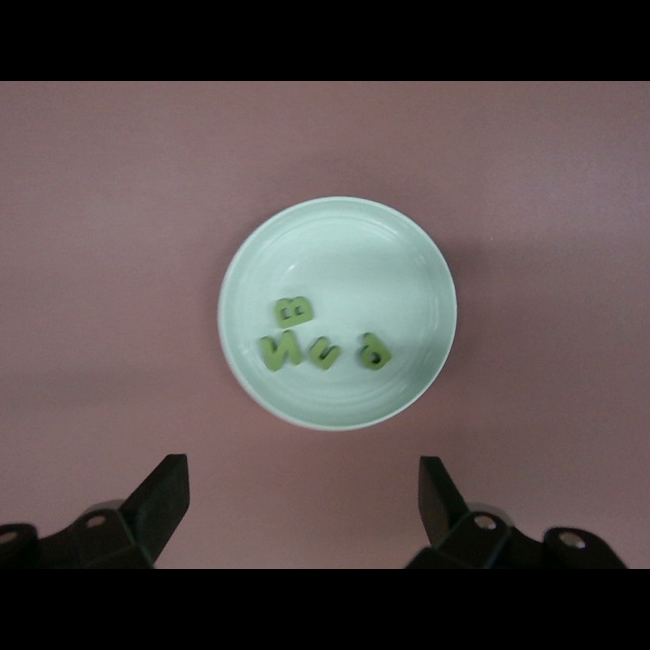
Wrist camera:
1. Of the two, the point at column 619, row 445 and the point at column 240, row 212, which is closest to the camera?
The point at column 240, row 212.
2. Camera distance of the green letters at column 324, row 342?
35.4 cm.
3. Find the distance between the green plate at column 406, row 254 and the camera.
34.2 cm.
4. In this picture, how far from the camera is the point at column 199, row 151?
32.3 cm.
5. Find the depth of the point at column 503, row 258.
35.4 cm.
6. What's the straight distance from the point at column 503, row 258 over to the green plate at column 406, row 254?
9.1 cm.
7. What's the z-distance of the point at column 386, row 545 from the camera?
41.9 cm.
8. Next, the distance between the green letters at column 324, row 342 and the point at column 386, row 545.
23.7 cm.
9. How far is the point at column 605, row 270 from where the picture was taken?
36.1 cm.
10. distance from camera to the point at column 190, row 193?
33.0 cm.
